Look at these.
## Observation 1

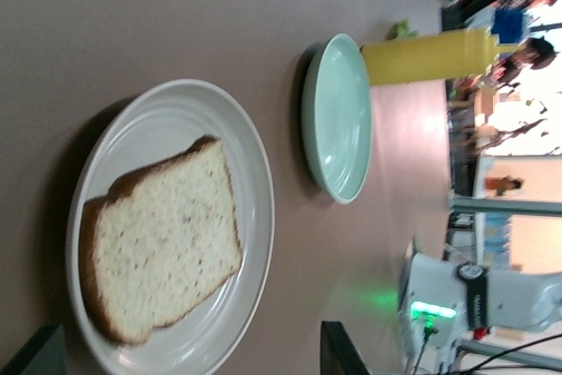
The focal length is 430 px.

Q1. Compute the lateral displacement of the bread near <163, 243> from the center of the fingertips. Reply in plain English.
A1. The left-right offset of the bread near <163, 243> with respect to the end effector is 1.1 inches left.

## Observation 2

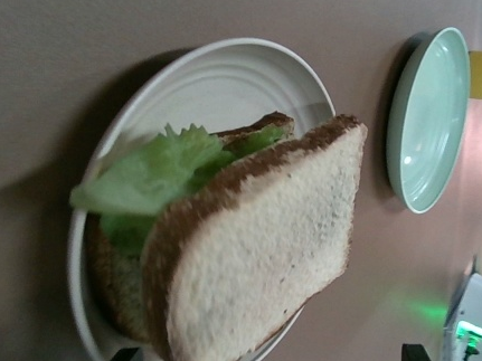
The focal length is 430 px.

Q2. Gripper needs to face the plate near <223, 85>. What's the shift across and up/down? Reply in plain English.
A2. The alignment correction needed for the plate near <223, 85> in the gripper's frame is 1.3 inches left and 4.4 inches up.

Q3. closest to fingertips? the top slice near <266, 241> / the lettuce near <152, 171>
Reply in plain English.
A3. The hand is nearer to either the top slice near <266, 241> or the lettuce near <152, 171>, and that one is the top slice.

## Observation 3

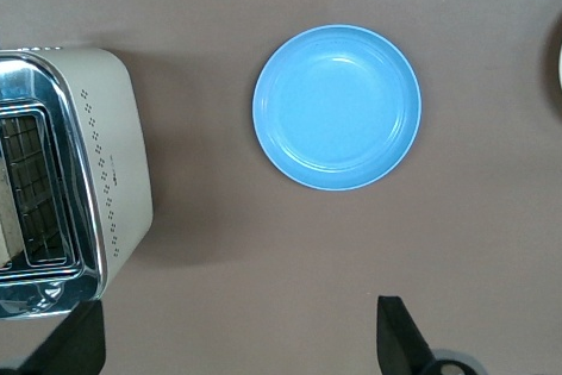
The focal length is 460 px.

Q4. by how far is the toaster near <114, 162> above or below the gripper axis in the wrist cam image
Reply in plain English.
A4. Relative to where the jaws point in the wrist view, the toaster near <114, 162> is 0.2 inches up.

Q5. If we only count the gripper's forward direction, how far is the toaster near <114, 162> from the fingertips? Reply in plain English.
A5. For the fingertips to be even with the toaster near <114, 162>, the arm must advance 12.0 inches.

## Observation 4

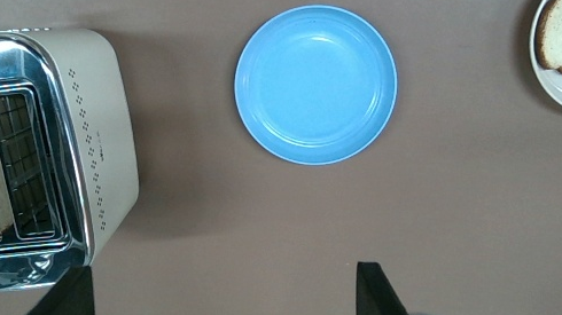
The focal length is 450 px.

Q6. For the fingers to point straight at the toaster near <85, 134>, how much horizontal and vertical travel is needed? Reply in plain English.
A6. The alignment correction needed for the toaster near <85, 134> in the gripper's frame is 6.1 inches left and 0.4 inches up.

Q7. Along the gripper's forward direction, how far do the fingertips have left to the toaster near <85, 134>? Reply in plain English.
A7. For the fingertips to be even with the toaster near <85, 134>, the arm must advance 10.6 inches.

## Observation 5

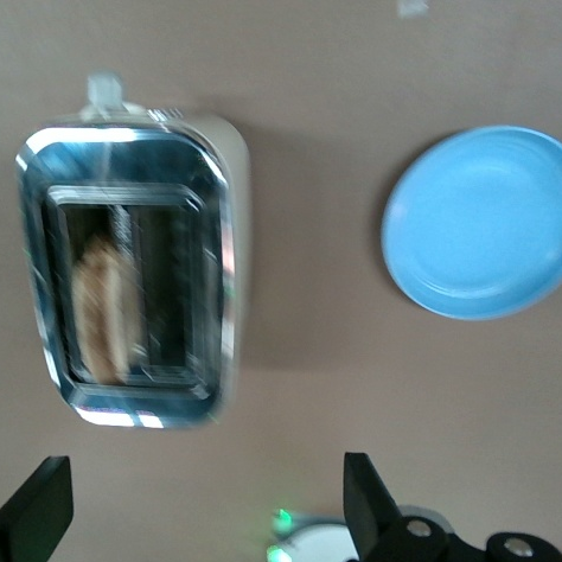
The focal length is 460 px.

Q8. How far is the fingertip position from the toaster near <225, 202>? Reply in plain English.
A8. The separation between the fingertips and the toaster near <225, 202> measures 7.6 inches.

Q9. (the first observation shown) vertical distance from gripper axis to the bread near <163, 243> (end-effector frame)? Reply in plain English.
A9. In the wrist camera image, the vertical offset of the bread near <163, 243> from the gripper's pointing line is 0.2 inches up.

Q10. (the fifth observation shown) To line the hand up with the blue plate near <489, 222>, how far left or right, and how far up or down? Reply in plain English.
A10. The lateral and vertical move bringing the gripper in line with the blue plate near <489, 222> is 10.5 inches right and 4.1 inches up.

